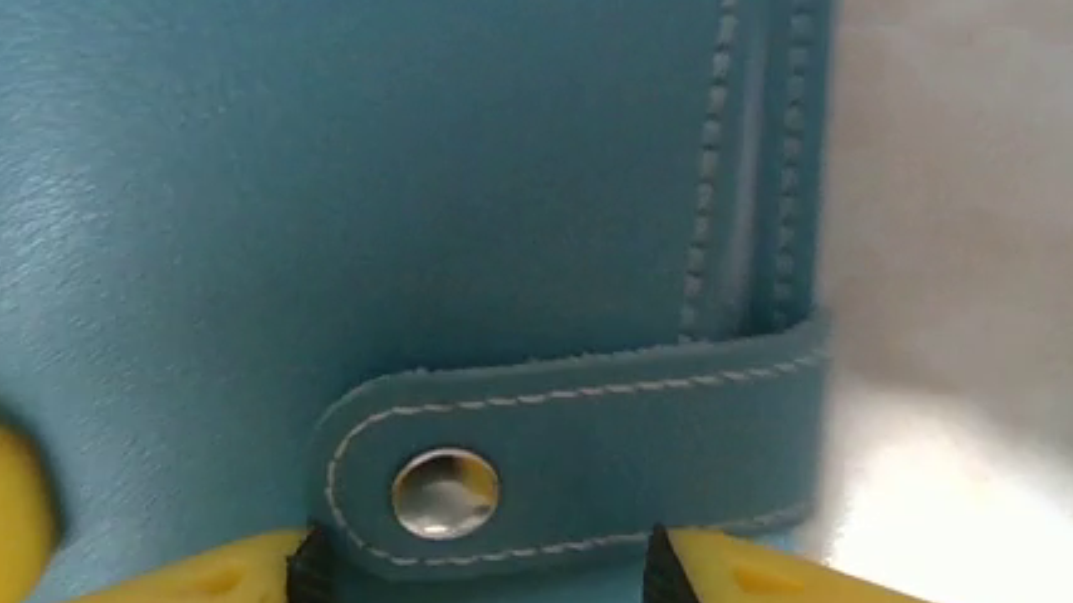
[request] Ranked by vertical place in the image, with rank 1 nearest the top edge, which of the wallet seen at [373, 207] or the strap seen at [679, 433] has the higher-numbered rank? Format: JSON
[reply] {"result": "the strap"}
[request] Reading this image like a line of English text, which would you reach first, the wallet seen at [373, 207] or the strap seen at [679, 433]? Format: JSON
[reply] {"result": "the wallet"}
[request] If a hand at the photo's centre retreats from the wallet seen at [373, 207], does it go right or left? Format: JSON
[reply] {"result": "right"}
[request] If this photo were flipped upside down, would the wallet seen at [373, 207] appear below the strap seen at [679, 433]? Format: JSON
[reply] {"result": "yes"}
